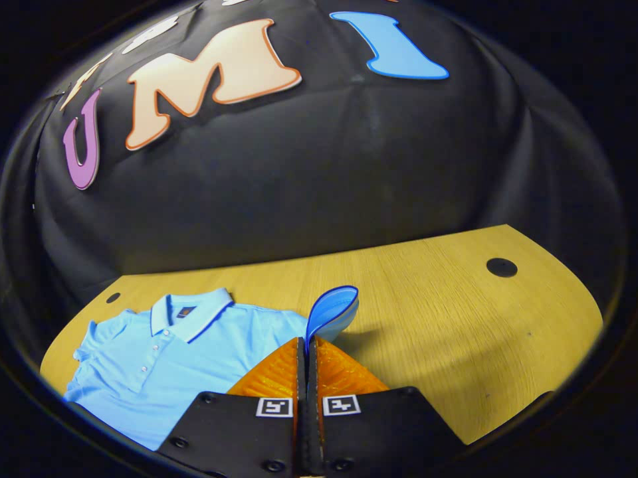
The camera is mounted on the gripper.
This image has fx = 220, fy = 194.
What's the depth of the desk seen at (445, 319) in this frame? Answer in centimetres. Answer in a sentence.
The camera is separated from the desk seen at (445, 319) by 20.5 centimetres.
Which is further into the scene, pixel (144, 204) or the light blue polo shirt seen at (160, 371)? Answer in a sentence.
Seen from the camera, of pixel (144, 204) and the light blue polo shirt seen at (160, 371) the further one is pixel (144, 204).
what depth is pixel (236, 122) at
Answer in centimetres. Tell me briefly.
Measured from the camera, pixel (236, 122) is 29.1 centimetres away.
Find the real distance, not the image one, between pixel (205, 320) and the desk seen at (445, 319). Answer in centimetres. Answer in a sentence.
Between pixel (205, 320) and the desk seen at (445, 319), the distance is 33.6 centimetres.
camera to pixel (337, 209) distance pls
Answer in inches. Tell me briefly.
Looking through the camera, pixel (337, 209) is about 15.0 inches away.
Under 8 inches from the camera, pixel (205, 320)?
No.
